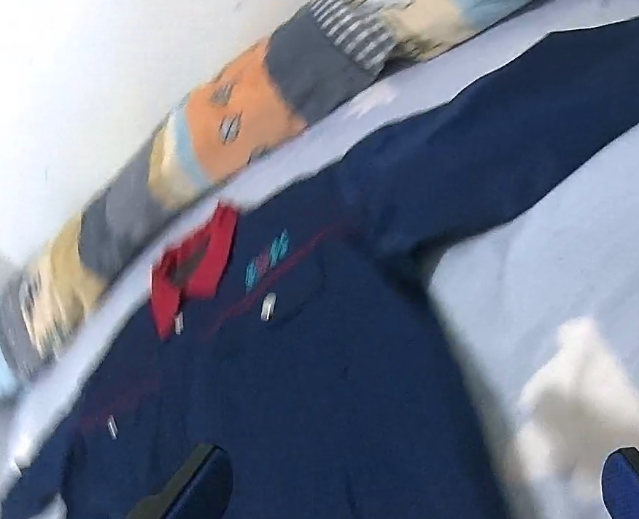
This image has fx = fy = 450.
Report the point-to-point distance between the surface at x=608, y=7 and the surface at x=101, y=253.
Around 0.87 m.
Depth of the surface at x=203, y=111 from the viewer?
Around 0.68 m.
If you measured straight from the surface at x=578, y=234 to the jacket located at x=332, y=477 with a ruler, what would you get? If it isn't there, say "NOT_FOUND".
Best guess: 0.20 m.
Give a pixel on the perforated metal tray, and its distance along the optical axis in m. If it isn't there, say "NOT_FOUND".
NOT_FOUND
